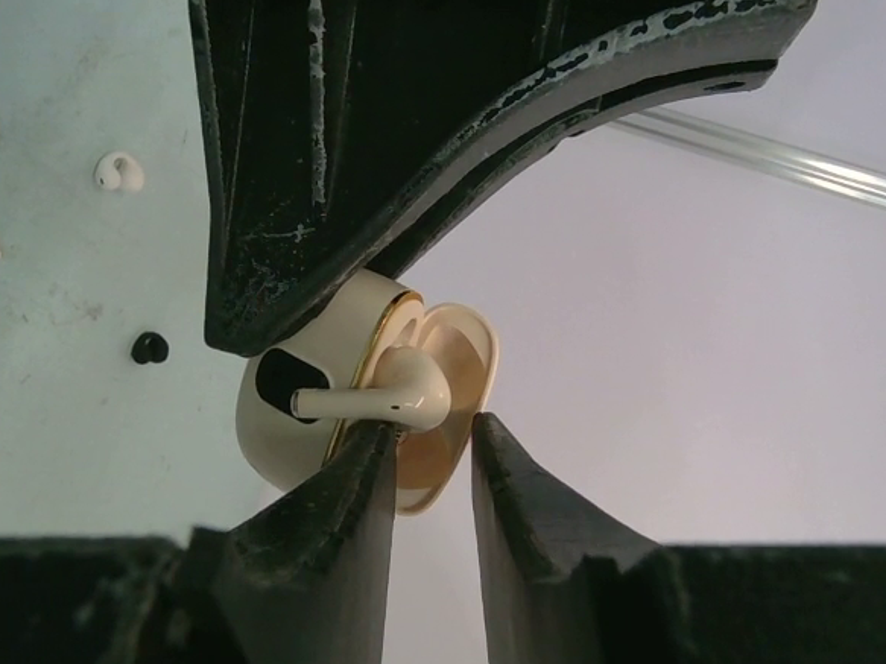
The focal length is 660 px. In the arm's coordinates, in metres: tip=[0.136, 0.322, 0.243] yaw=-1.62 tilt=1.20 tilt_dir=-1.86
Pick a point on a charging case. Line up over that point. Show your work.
Charging case: pixel (376, 318)
Where the gripper would land: (429, 419)
Offset right in the image ≈ 0.008 m (measured parallel to the ground, though from here the point appears left of the landing spot)
Offset up in the image ≈ 0.025 m
Image right, in the arm's axes = (cos(yaw), sin(yaw)) = (cos(-1.62), sin(-1.62)) = (-0.049, -0.999)
Image up, in the arm's axes = (-sin(yaw), cos(yaw)) = (0.999, -0.049)
Move = offset right × image right + offset up × image up = 0.008 × (-0.049, -0.999) + 0.025 × (0.999, -0.049) = (0.025, -0.009) m
New position = tip + move = (0.136, 0.322) + (0.025, -0.009) = (0.161, 0.313) m
Distance to move = √(0.025² + (-0.009)²) = 0.027 m
Already lined up (within 0.02 m)? 0.027 ≥ 0.02, so no
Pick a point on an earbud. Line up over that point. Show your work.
Earbud: pixel (120, 173)
Where the gripper would land: (429, 419)
Offset right in the image ≈ 0.117 m (measured parallel to the ground, though from here the point appears left of the landing spot)
Offset up in the image ≈ -0.137 m (measured parallel to the ground, though from here the point appears above the landing spot)
Image right, in the arm's axes = (cos(yaw), sin(yaw)) = (cos(-1.62), sin(-1.62)) = (-0.049, -0.999)
Image up, in the arm's axes = (-sin(yaw), cos(yaw)) = (0.999, -0.049)
Move = offset right × image right + offset up × image up = 0.117 × (-0.049, -0.999) + (-0.137) × (0.999, -0.049) = (-0.143, -0.110) m
New position = tip + move = (0.136, 0.322) + (-0.143, -0.110) = (-0.007, 0.212) m
Distance to move = √((-0.143)² + (-0.110)²) = 0.180 m
Already lined up (within 0.02 m)? 0.180 ≥ 0.02, so no
